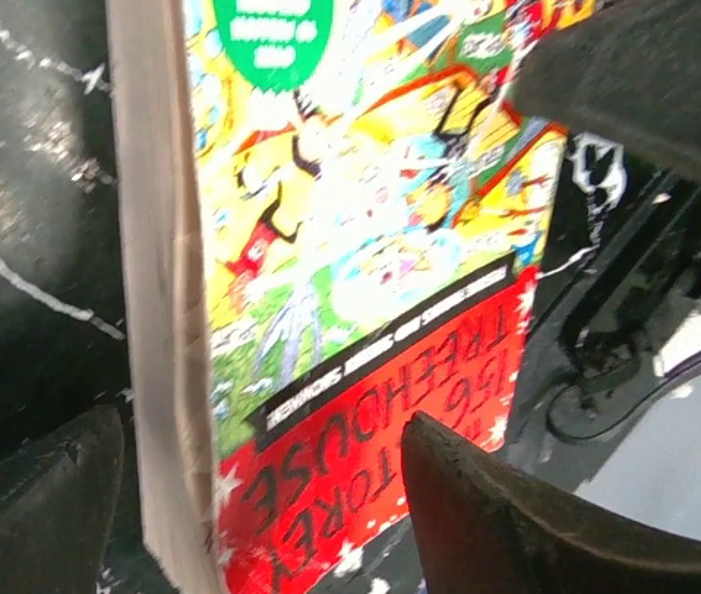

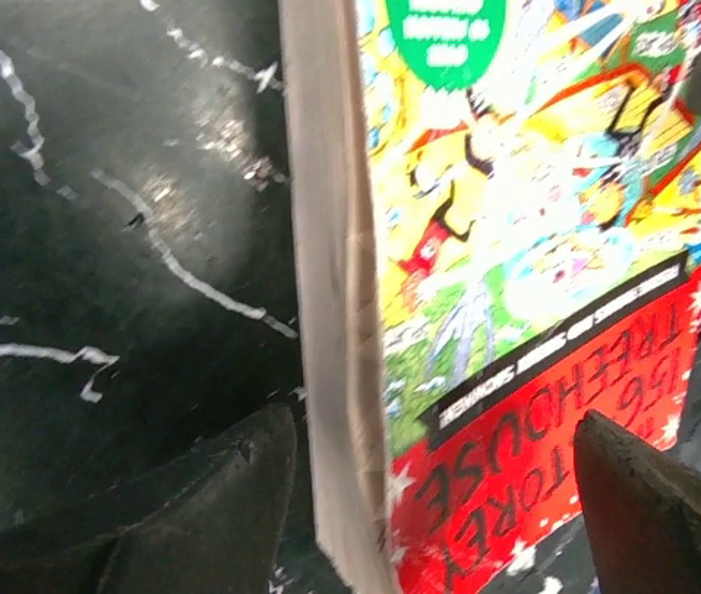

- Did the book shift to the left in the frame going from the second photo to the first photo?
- yes
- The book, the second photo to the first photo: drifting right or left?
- left
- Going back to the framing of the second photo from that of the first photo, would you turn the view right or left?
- left
